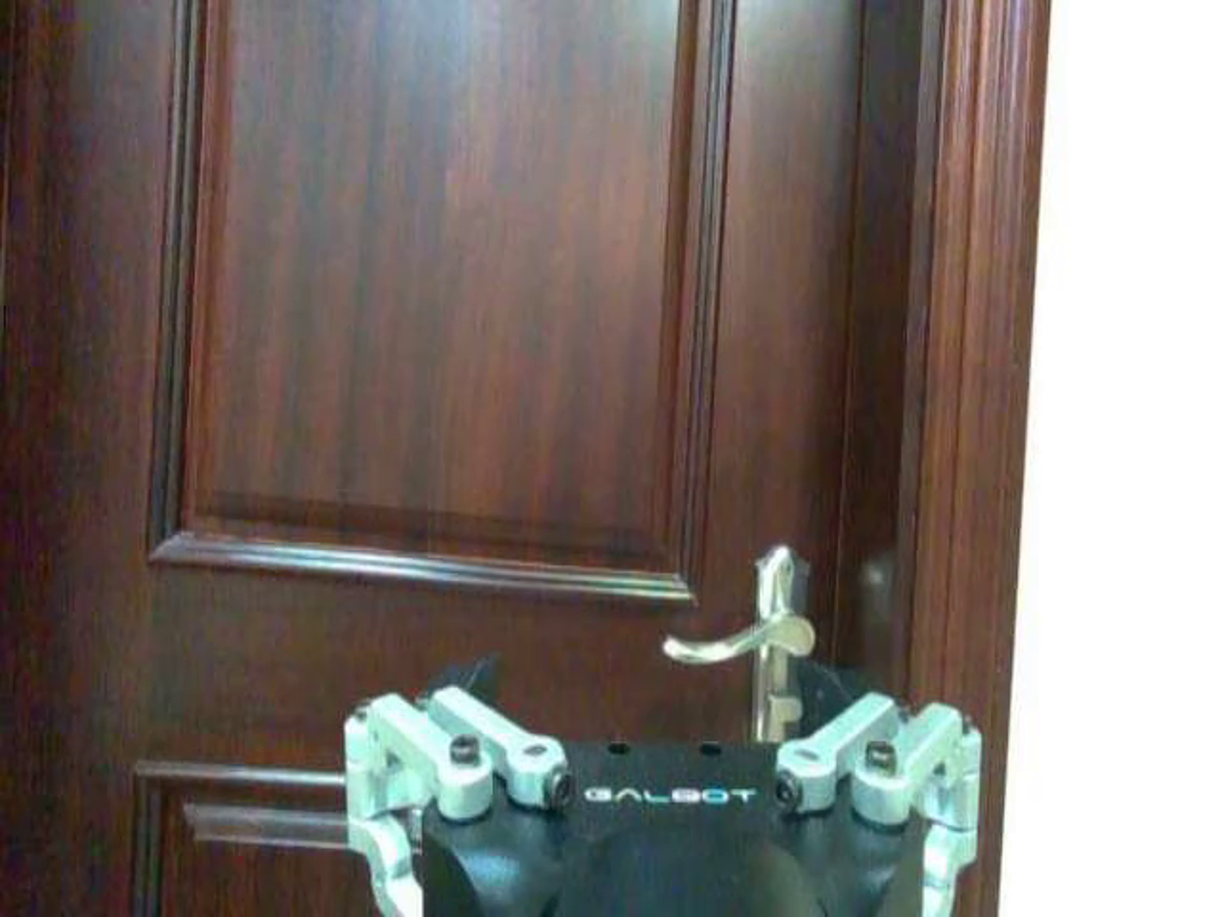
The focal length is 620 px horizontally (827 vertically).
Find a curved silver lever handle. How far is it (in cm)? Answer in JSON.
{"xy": [791, 635], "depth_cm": 50.5}
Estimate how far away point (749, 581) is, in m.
0.518
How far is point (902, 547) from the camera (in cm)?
43.5
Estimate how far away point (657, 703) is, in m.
0.507
